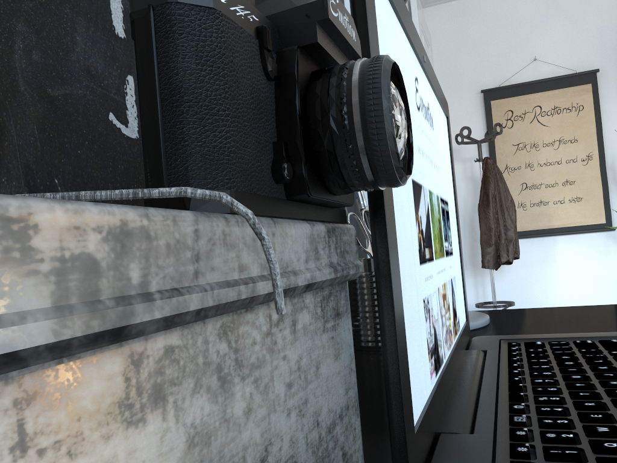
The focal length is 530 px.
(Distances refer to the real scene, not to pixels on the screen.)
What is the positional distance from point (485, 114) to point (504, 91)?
20 centimetres

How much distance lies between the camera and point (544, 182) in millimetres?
3861

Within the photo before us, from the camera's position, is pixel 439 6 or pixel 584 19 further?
pixel 439 6

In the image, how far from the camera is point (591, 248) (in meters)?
3.78

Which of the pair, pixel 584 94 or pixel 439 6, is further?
pixel 439 6

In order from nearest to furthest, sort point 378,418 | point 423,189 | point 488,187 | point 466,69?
point 423,189
point 378,418
point 488,187
point 466,69

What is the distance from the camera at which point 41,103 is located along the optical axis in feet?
1.58

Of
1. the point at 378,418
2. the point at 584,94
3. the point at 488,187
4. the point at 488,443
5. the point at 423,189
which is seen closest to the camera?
the point at 488,443

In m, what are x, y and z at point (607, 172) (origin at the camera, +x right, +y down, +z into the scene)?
(2.10, -0.49, 3.75)

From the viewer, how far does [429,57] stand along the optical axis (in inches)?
136

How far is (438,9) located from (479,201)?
1638 mm

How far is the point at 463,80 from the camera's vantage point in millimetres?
4084

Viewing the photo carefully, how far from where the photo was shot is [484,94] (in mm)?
3996

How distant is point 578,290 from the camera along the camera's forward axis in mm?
3818

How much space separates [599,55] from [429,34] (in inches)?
49.2

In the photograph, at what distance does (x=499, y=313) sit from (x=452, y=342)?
571 mm

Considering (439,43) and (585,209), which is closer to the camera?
(585,209)

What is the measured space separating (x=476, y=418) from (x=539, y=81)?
13.2 feet

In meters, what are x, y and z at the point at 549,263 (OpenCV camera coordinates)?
(1.75, 0.16, 3.88)

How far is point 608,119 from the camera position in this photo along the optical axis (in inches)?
147

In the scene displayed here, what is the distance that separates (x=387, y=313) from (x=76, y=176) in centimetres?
38

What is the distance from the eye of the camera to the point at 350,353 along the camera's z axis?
0.24 metres

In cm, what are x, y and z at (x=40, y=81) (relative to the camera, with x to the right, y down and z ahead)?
(-24, -14, 48)
